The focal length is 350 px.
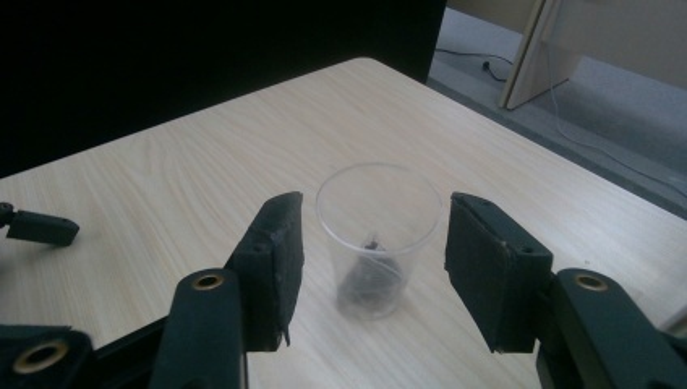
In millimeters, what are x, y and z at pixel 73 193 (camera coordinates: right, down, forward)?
(-258, 0, 334)

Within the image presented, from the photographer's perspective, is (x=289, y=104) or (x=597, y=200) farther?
(x=289, y=104)

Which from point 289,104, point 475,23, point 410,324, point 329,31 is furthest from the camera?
point 475,23

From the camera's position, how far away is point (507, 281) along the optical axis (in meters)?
0.07

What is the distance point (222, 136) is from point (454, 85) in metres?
1.60

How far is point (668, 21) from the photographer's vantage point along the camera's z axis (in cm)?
106.4

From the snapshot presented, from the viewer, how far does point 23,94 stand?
0.61m

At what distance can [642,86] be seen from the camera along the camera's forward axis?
5.788 feet

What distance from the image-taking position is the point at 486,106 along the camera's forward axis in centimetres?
162.6

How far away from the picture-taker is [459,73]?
1842 mm

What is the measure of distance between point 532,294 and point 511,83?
1.67m

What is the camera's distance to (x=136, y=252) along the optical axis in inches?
11.33

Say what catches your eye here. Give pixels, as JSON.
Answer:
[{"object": "clear plastic cup", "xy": [378, 235]}]

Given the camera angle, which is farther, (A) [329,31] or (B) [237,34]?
(A) [329,31]

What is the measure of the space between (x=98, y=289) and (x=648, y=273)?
0.43 m

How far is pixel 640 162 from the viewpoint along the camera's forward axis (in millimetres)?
1363

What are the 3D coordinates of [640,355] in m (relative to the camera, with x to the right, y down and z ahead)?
(0.042, 0.023, 0.049)

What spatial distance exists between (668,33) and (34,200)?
1.57 metres
